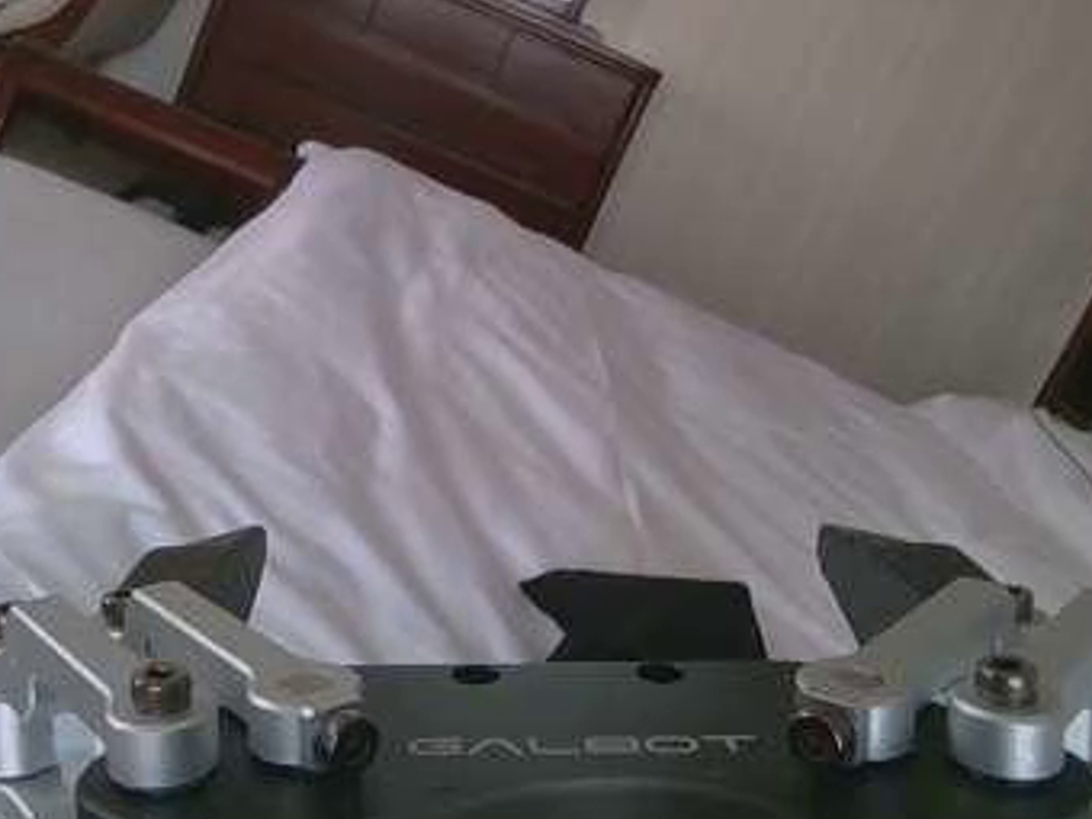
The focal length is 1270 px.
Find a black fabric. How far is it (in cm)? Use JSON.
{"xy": [608, 615], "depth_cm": 74.2}
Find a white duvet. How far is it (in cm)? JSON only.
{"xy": [451, 409], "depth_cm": 103.4}
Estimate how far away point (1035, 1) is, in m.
3.66
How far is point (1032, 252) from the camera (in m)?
3.81
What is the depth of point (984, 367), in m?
3.89
